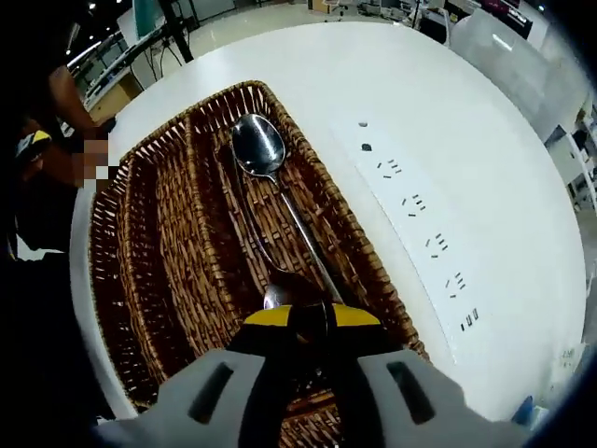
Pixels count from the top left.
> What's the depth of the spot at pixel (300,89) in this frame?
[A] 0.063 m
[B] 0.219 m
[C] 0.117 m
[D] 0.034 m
B
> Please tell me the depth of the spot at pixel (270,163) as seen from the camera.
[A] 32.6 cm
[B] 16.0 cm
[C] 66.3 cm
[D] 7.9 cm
B
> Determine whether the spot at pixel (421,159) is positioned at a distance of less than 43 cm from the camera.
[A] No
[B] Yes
B
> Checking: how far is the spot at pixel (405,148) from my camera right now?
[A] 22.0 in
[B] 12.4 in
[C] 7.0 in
C
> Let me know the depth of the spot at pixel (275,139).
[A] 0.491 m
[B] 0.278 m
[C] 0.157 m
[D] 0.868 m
C
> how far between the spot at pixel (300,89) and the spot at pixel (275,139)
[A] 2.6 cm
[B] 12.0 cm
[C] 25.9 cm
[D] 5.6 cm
B
